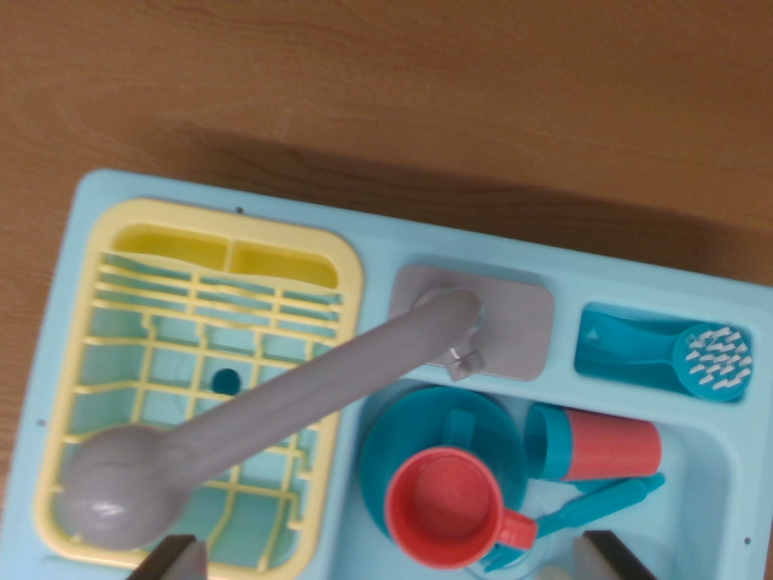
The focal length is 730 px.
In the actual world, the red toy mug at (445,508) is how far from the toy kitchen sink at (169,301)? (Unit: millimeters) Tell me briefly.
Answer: roughly 193 mm
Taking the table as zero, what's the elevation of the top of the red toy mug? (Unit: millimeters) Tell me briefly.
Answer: Its top is 120 mm up.
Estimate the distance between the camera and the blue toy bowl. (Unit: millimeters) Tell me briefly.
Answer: 423 mm from the camera.
